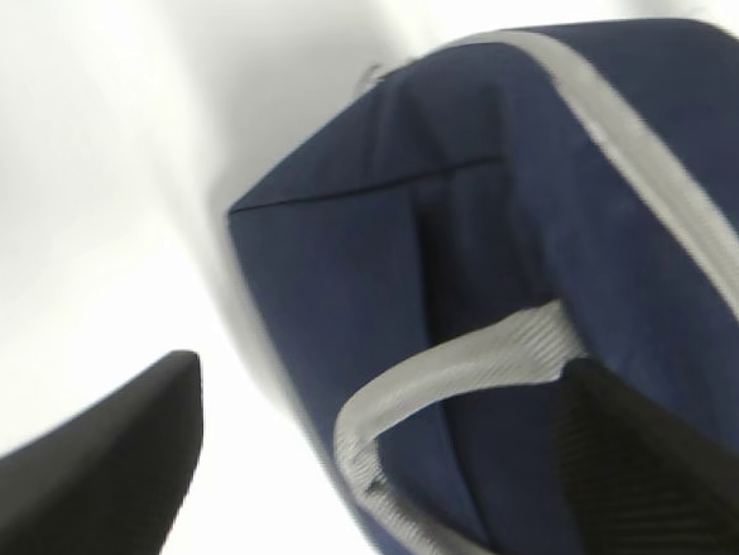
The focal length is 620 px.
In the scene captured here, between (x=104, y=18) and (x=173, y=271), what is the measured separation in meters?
0.130

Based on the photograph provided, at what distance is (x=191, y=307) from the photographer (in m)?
0.319

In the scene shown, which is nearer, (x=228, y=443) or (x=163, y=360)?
(x=163, y=360)

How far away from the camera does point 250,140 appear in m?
0.337

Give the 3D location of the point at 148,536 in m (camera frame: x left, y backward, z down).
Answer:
(0.034, -0.098, 0.040)

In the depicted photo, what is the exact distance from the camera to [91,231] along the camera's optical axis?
0.308 m

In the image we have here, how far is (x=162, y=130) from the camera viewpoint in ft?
1.061

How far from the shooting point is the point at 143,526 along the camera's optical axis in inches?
3.78

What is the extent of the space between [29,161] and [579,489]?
28.8 cm

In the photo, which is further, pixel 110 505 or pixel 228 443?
pixel 228 443

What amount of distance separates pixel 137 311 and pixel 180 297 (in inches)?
0.85

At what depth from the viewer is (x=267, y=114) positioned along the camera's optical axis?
343 mm

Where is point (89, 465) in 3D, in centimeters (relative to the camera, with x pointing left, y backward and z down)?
(3.4, -7.7, 2.3)

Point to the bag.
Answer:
[526, 288]

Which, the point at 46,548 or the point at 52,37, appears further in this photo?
the point at 52,37

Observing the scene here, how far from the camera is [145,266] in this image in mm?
315

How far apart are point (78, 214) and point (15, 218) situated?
1.06 inches

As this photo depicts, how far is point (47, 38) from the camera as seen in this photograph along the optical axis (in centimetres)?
30.1
